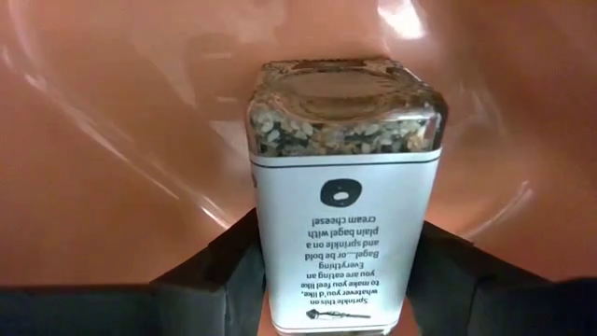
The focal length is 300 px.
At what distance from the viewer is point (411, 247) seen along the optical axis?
0.256 feet

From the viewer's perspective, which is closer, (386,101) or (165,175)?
(386,101)

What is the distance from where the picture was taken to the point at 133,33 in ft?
0.29

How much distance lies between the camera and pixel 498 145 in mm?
107

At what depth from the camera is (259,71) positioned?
9.5 cm

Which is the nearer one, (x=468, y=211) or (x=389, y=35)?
(x=389, y=35)

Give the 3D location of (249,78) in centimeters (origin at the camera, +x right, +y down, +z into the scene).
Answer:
(-1.7, -2.9, 9.5)

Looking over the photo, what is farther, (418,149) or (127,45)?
(127,45)

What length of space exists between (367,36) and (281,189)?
0.175ft

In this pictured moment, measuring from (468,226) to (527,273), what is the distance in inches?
2.70

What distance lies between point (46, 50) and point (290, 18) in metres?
0.07

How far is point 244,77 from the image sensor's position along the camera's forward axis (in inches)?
3.74

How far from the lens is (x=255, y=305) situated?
8.5cm

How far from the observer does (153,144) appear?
0.11 metres

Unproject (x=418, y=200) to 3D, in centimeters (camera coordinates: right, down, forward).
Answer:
(2.7, 0.7, 7.1)

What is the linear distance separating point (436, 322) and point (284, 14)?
0.09 meters

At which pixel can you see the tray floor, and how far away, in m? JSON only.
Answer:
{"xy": [113, 140], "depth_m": 0.105}

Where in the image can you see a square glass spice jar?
(344, 177)

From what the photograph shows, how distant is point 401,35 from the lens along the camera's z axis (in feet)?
0.29
